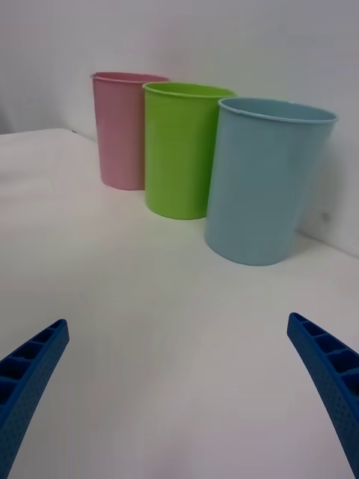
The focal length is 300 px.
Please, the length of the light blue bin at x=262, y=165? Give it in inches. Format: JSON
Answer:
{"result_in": 10.4}
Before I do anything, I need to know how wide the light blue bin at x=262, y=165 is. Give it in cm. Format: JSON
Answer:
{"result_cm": 13.6}
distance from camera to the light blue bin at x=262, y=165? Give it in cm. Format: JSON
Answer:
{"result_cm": 37.8}
